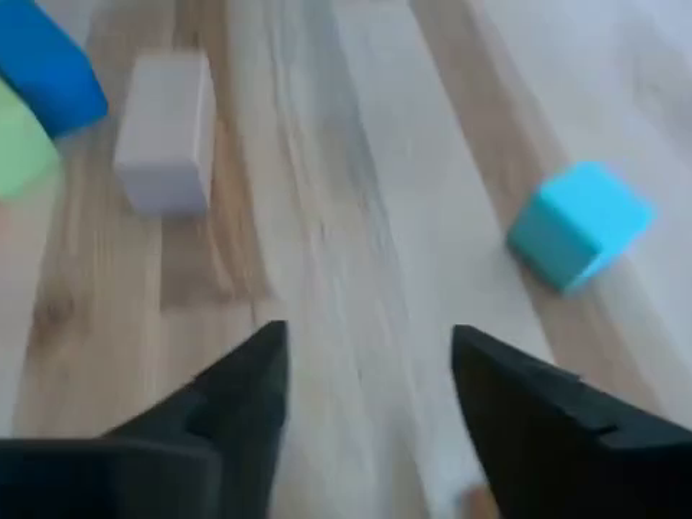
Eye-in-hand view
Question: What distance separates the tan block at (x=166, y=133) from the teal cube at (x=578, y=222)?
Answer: 14.6 cm

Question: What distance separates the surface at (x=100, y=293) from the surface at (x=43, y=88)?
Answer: 9.0 cm

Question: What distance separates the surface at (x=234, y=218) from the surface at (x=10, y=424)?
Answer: 10.1 cm

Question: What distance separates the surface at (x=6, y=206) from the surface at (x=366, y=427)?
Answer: 16.6 cm

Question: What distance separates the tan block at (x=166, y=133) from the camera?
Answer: 16.8 cm

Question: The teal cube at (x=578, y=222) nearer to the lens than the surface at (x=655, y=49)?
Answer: Yes

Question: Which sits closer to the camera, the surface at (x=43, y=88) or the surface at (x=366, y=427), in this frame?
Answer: The surface at (x=366, y=427)

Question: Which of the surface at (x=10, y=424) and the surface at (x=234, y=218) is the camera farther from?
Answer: The surface at (x=234, y=218)

